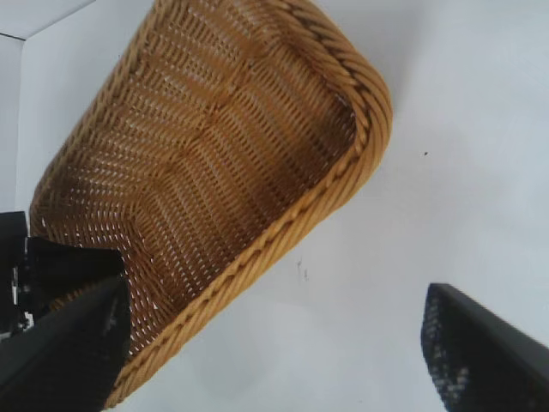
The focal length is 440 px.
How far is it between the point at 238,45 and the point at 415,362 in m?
0.28

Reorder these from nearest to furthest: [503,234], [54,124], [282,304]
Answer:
1. [503,234]
2. [282,304]
3. [54,124]

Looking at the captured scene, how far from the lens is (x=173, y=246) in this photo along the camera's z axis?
1.380 ft

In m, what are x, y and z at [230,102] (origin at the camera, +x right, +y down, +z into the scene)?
(-0.042, -0.083, 0.389)

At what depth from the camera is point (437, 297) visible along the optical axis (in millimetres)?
111

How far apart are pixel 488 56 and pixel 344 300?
184 millimetres

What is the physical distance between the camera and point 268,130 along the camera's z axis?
0.36m

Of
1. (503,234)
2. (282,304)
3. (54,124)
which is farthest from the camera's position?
(54,124)

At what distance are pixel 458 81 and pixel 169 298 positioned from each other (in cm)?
29.5

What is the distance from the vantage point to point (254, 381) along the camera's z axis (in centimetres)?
35.7

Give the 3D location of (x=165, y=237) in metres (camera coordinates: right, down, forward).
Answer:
(-0.108, 0.040, 0.427)

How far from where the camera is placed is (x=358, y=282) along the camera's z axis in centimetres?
30.8

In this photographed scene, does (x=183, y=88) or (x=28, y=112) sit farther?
(x=28, y=112)

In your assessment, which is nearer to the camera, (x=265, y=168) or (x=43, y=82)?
(x=265, y=168)

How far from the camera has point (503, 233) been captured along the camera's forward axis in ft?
0.84

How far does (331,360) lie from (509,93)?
0.21 metres

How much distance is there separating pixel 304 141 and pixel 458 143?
0.365ft

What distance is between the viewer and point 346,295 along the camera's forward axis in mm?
313

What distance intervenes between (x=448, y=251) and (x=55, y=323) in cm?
23.7

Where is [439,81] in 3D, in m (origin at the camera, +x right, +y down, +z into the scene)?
(0.104, -0.074, 0.285)

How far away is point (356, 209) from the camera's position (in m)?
0.31

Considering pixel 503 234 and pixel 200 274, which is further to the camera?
pixel 200 274

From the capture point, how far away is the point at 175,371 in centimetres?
41.5
